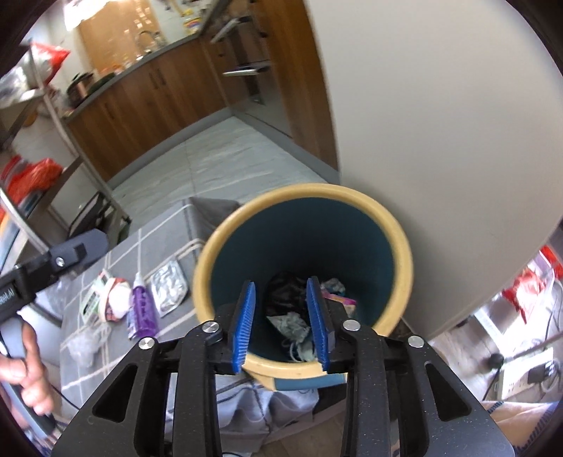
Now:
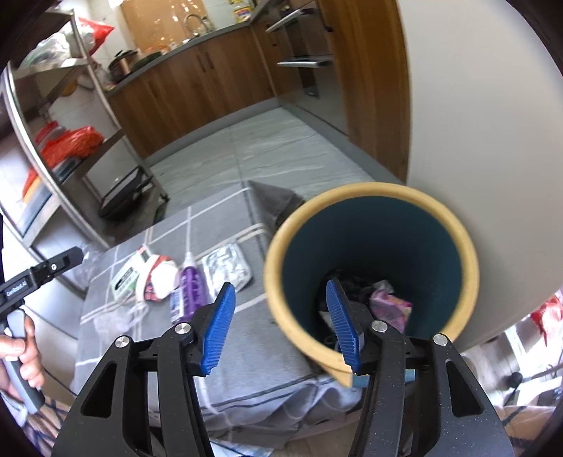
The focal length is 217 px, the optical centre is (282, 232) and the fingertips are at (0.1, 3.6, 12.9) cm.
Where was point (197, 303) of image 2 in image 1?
[145, 318]
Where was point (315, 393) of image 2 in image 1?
[256, 397]
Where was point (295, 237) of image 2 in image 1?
[224, 247]
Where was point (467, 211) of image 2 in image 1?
[398, 203]
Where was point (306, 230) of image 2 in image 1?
[235, 239]
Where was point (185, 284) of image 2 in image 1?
[134, 303]
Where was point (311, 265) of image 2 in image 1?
[250, 272]
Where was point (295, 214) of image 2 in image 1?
[223, 225]
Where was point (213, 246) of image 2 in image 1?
[158, 264]
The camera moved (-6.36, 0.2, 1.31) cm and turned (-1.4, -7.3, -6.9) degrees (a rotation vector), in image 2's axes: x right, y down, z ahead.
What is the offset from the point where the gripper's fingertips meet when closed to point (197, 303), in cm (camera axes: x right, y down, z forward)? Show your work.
Same point in image 1: (145, 318)
Lens distortion: too large to triangulate
Estimated depth ≈ 25.6 cm
Right of the camera ≈ -11.0 cm
Down from the camera ≈ 9.2 cm
From the fingertips = (right, down, depth) − fingertips = (-11.0, 9.2, 25.6) − (0.1, 3.6, 12.9) = (-11.1, 5.6, 12.7) cm
Between the fingers? no
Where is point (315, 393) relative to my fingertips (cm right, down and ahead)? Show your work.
Same point in image 1: (256, 397)
Lens distortion: too large to triangulate
Estimated depth ≈ 19.5 cm
Right of the camera ≈ 3.7 cm
Down from the camera ≈ 18.4 cm
From the fingertips = (right, down, depth) − fingertips = (3.7, 18.4, 19.5) − (0.1, 3.6, 12.9) = (3.6, 14.8, 6.6) cm
Between the fingers? no
